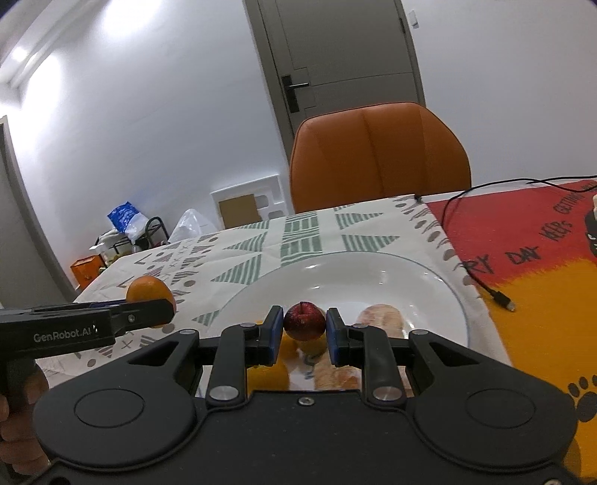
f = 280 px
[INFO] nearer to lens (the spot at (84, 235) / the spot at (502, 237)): spot at (502, 237)
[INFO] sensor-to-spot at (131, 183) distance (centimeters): 174.0
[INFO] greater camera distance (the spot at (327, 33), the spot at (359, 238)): spot at (327, 33)
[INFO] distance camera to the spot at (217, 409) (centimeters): 5.1
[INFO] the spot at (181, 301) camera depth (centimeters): 33.9
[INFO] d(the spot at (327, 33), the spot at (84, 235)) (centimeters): 253.7
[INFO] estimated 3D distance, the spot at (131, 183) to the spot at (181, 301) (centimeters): 188.2
